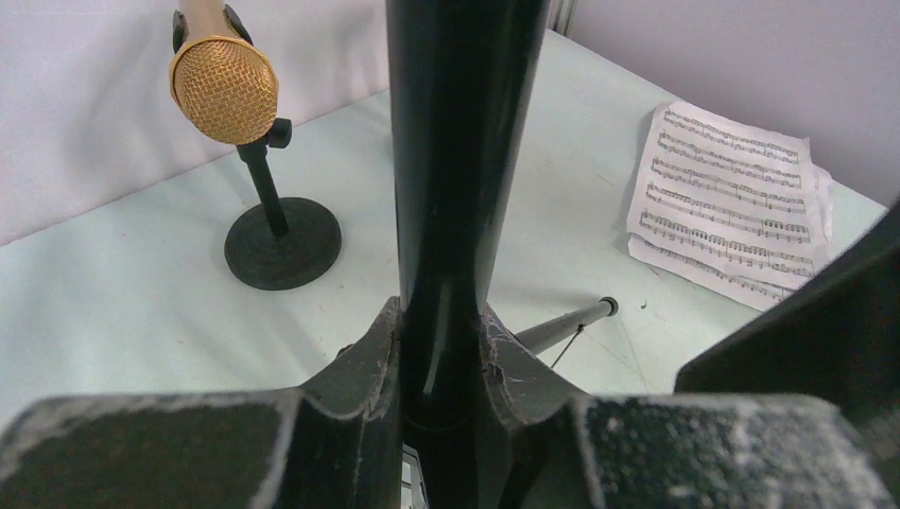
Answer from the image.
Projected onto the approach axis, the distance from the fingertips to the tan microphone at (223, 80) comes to 11.4 centimetres.
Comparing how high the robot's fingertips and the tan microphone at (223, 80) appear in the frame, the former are lower.
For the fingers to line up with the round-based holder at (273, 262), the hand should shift 16.8 centimetres left.
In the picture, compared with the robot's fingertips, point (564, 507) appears lower.
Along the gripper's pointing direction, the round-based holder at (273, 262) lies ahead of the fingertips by 19.0 centimetres.
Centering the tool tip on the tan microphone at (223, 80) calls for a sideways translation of 10.3 centimetres left.
